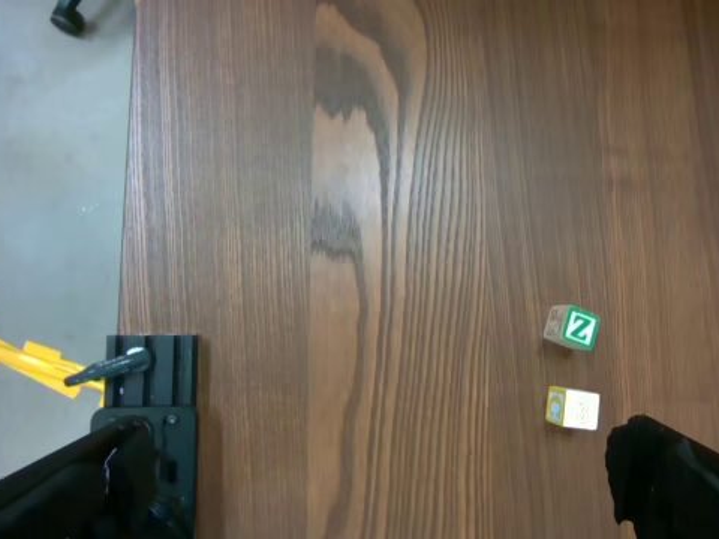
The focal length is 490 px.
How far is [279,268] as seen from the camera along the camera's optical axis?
15.63 inches

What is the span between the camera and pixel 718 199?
1.493 feet

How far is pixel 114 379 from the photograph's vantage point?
0.35 metres

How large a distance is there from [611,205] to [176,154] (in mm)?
386

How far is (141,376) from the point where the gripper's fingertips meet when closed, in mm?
311

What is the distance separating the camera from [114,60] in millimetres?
403

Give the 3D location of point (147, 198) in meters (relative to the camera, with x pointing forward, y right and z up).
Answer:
(0.392, -0.166, 0.056)

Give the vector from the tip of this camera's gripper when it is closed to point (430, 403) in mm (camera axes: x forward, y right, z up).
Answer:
(303, 54, -77)

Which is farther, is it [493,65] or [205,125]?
[493,65]

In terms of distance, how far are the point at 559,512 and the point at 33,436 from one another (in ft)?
1.36

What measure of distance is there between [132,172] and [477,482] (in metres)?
0.37

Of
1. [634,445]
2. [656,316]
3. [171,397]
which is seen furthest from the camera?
[656,316]

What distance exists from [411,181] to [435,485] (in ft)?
0.83

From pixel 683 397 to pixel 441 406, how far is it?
0.760ft

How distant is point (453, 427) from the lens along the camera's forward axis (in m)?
0.40

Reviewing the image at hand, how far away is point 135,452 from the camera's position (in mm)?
93

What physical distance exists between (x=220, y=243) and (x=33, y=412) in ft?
0.59

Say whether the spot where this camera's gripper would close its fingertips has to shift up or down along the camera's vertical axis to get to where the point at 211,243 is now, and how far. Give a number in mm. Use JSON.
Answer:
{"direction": "up", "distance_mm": 55}

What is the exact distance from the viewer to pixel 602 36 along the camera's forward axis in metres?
0.46

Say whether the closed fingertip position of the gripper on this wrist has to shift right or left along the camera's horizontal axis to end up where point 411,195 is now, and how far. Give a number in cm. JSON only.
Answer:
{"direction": "right", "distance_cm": 4.0}

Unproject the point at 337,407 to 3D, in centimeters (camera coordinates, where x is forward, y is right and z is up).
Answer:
(38.9, -1.7, -11.0)

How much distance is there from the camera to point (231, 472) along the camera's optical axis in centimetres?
37.4

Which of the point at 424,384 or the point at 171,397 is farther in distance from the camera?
the point at 424,384

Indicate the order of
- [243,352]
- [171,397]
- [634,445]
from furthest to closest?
[243,352], [171,397], [634,445]

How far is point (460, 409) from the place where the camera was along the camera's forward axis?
40.0 centimetres

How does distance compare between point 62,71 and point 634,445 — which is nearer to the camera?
point 634,445

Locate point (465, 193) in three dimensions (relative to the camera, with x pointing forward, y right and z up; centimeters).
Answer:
(42.4, 9.3, 6.7)
